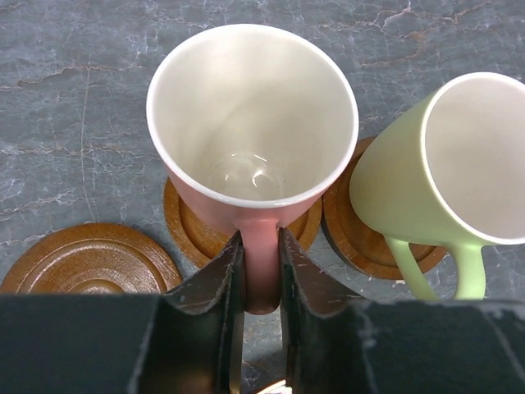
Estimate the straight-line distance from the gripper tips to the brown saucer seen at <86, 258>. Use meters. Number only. 0.123
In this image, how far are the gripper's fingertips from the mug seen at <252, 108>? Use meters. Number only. 0.069
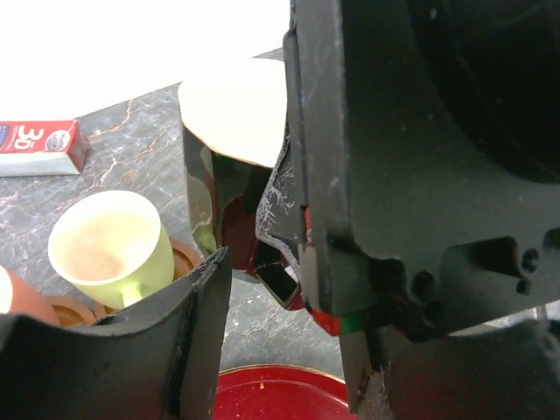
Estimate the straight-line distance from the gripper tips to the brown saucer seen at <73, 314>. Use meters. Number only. 0.277
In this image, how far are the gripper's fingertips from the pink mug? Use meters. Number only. 0.210
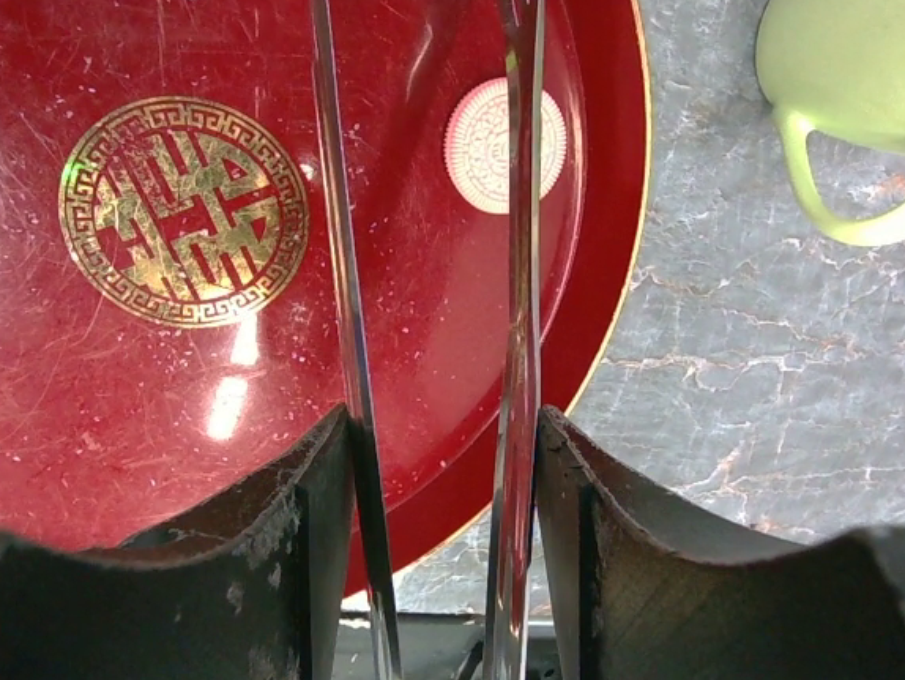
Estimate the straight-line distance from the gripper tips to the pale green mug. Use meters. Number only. 0.185
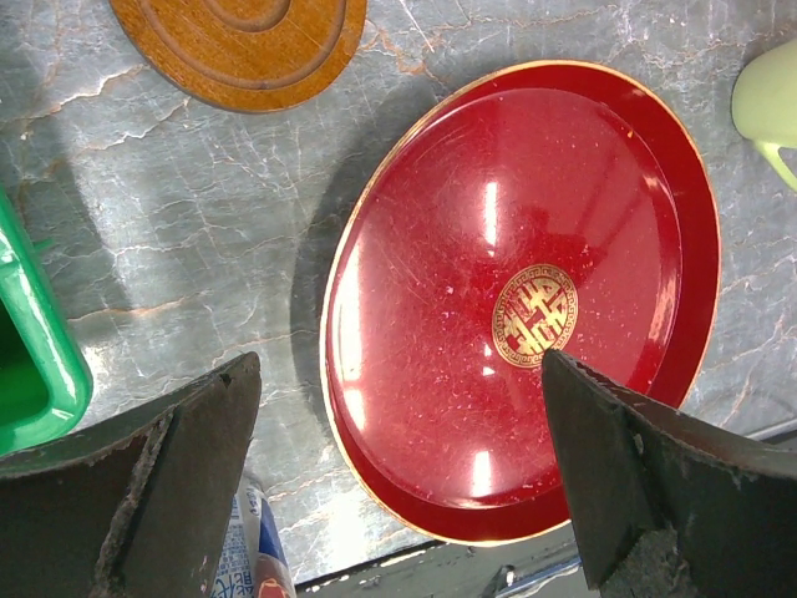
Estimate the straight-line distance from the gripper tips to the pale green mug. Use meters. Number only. 0.354
